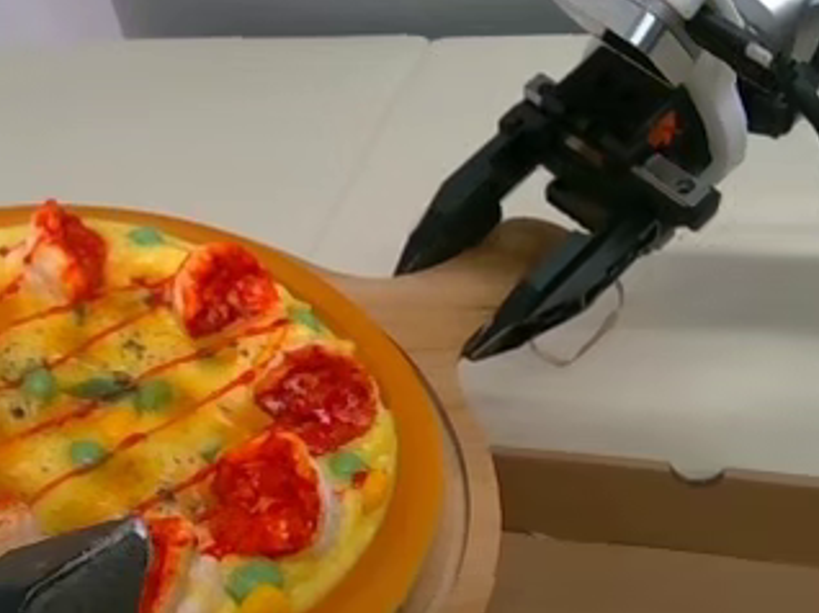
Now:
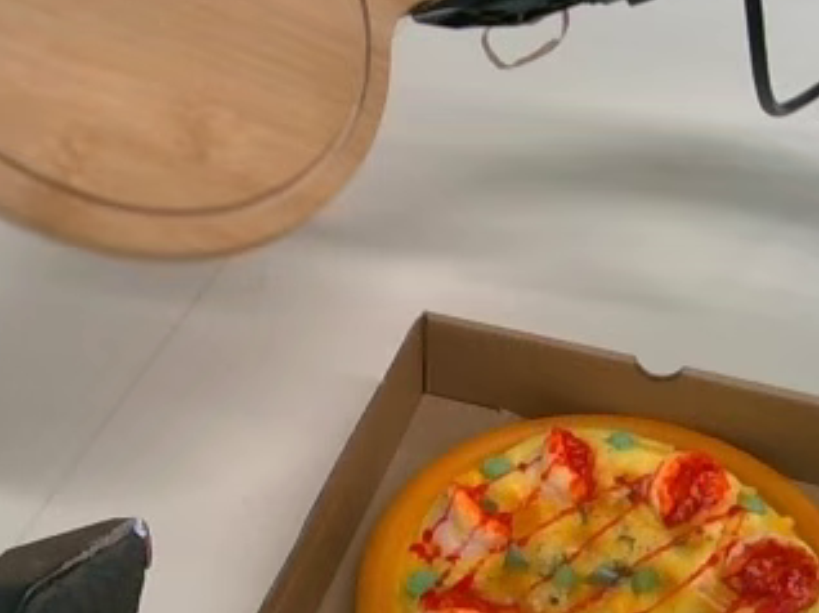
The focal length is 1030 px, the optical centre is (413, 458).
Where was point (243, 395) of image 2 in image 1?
hidden
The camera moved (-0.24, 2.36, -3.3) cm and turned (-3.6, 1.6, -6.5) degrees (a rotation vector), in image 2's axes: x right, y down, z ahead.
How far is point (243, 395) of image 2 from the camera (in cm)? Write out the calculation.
Same point in image 1: hidden, so can't triangulate
Depth by eye ≈ 42.7 cm
